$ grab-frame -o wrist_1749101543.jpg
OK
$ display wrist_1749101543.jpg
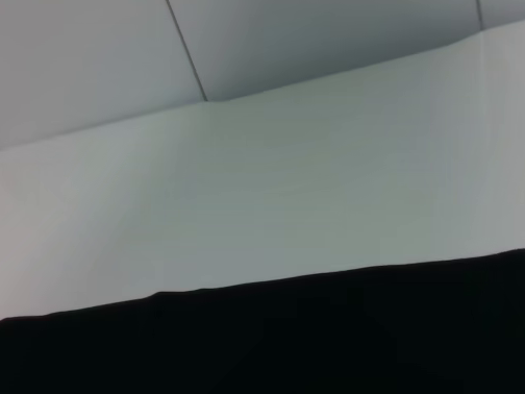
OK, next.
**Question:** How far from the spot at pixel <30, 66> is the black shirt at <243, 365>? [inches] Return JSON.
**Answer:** {"estimate_in": 28.4}

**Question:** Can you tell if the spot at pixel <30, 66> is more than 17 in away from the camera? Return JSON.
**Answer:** {"estimate": true}

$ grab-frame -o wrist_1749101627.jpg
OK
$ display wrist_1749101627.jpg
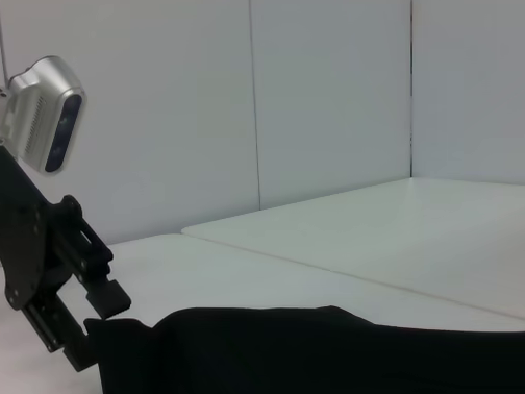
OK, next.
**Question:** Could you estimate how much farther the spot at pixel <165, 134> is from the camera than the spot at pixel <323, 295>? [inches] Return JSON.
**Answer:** {"estimate_in": 12.6}

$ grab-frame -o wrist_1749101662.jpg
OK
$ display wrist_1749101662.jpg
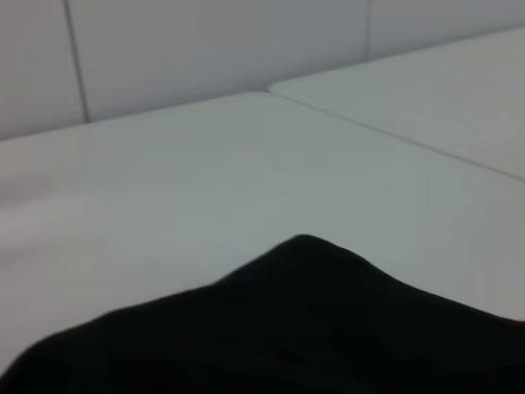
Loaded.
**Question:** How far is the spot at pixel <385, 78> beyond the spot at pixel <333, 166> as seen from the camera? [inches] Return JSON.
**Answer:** {"estimate_in": 9.9}

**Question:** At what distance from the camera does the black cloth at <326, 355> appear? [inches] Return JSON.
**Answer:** {"estimate_in": 11.4}

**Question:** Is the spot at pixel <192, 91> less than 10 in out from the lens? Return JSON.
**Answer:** {"estimate": false}

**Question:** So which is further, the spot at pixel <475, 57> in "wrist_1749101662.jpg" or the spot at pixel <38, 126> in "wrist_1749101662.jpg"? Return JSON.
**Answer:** {"estimate": "spot at pixel <475, 57> in \"wrist_1749101662.jpg\""}

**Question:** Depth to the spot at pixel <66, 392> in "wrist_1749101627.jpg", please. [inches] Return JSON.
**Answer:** {"estimate_in": 17.2}

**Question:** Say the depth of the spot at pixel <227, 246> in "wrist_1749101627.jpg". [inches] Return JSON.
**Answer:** {"estimate_in": 32.5}

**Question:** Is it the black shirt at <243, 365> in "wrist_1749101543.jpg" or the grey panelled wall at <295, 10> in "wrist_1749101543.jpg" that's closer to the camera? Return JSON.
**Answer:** {"estimate": "black shirt"}

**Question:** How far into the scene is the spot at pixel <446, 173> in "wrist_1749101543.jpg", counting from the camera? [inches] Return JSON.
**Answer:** {"estimate_in": 20.5}

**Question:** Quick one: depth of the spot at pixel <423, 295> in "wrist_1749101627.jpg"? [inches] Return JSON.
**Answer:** {"estimate_in": 23.3}

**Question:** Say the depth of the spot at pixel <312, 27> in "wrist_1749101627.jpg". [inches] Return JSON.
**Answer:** {"estimate_in": 42.5}

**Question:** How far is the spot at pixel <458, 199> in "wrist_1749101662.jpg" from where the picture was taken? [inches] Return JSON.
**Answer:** {"estimate_in": 17.4}

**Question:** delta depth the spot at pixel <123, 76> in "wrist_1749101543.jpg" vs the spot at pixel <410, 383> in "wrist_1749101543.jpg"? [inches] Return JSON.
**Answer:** {"estimate_in": 23.4}

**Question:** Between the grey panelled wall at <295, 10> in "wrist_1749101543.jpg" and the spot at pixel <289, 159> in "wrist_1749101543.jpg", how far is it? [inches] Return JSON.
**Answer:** {"estimate_in": 10.2}

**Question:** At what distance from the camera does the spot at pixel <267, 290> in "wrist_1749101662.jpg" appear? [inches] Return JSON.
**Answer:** {"estimate_in": 13.5}

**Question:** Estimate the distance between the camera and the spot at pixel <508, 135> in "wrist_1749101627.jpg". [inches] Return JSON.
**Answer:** {"estimate_in": 44.5}

